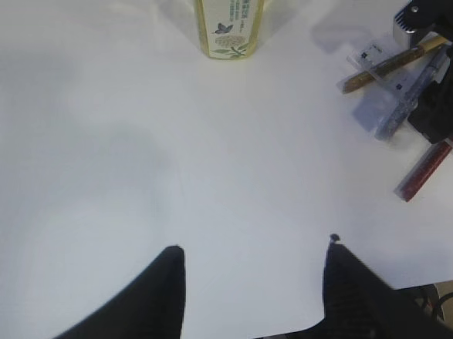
| planar end effector move to the bottle at (228, 22) (mm; positive means right and down) | -20, -76 |
| fingertip approach distance the bottle at (228, 22) (mm) | 249 |
